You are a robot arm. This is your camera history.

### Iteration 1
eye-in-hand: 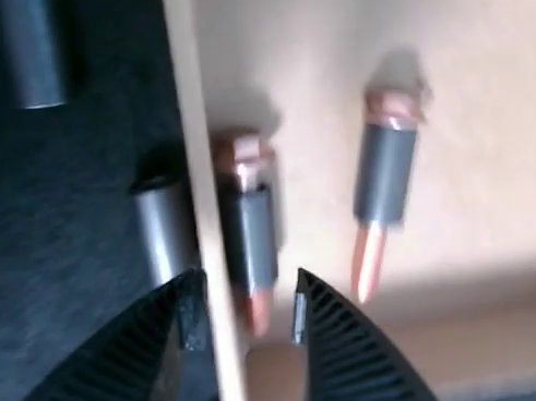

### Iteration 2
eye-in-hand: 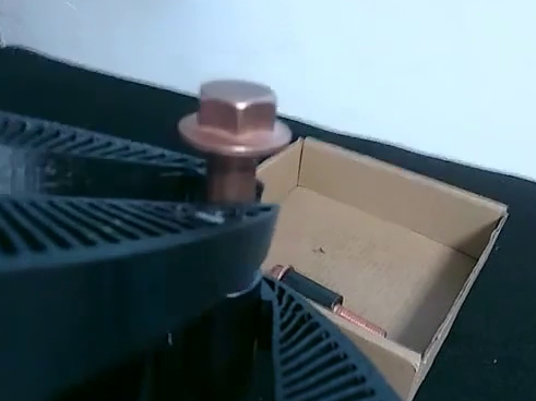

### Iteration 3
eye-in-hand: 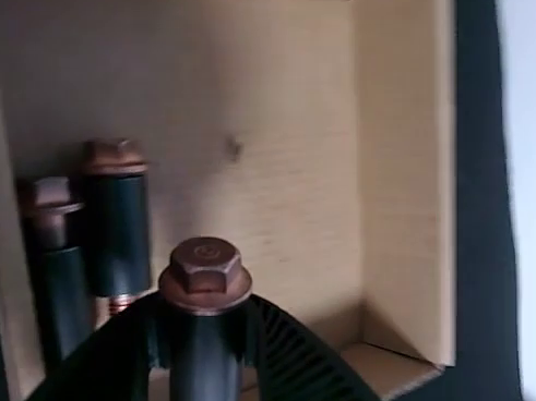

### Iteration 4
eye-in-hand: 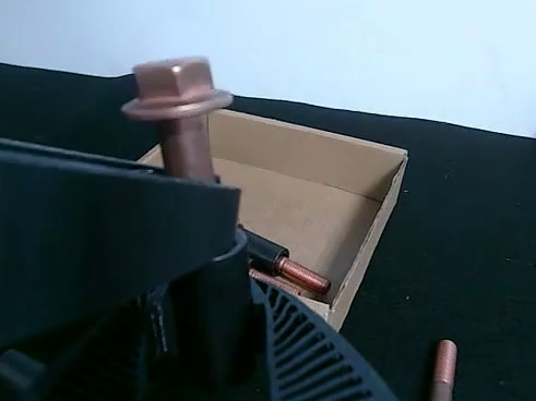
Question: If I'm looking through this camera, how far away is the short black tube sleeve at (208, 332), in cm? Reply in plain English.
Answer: Roughly 11.1 centimetres from the viewpoint.

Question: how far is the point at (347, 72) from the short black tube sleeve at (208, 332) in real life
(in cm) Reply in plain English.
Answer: ~37.1 centimetres

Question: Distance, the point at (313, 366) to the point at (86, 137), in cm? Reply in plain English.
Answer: About 38.7 centimetres.

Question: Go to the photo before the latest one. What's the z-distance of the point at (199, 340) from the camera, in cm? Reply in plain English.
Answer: The point at (199, 340) sits about 11.3 centimetres away.

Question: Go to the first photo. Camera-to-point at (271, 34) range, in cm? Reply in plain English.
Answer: The depth is 17.9 centimetres.

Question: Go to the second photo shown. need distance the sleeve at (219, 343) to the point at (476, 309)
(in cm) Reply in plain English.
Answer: Looks like 24.5 centimetres.

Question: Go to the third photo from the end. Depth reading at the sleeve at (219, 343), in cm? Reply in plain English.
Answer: Its depth is about 11.7 centimetres.

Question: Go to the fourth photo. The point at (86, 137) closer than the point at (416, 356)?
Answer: nope

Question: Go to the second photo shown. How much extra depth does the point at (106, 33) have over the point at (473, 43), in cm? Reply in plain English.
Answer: Around 16.3 centimetres deeper.

